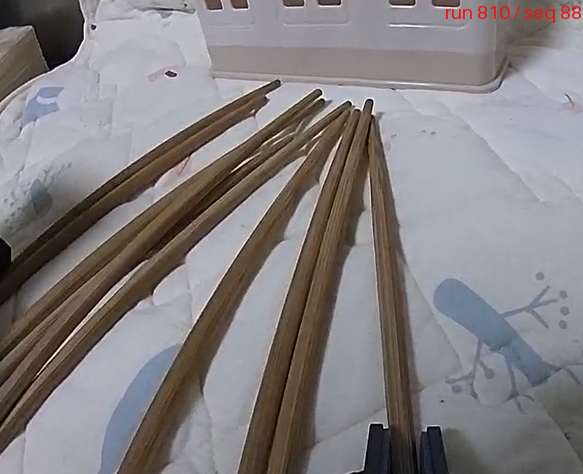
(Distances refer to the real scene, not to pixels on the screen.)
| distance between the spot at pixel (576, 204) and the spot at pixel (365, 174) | 87 millimetres |
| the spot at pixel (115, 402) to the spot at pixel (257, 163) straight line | 123 millimetres |
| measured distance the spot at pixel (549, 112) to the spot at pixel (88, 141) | 273 millimetres |
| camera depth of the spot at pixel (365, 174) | 206 millimetres |
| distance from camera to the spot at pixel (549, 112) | 220 millimetres |
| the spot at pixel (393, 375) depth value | 134 millimetres |
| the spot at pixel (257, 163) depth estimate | 229 millimetres |
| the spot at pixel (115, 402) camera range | 153 millimetres |
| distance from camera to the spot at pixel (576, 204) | 170 millimetres |
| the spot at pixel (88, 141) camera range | 304 millimetres |
